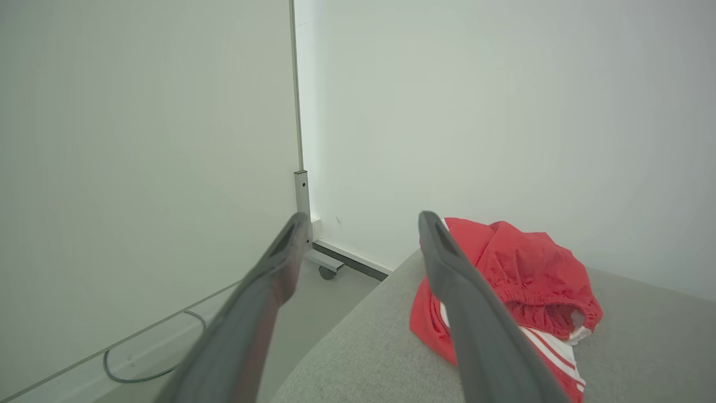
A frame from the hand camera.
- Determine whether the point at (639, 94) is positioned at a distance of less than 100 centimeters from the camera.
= yep
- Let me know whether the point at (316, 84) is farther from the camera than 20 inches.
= yep
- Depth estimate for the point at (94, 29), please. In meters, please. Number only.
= 0.446
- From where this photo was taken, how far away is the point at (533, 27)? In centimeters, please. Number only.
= 54.9
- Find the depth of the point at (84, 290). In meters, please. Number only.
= 0.519
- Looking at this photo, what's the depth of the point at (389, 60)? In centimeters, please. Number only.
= 75.1
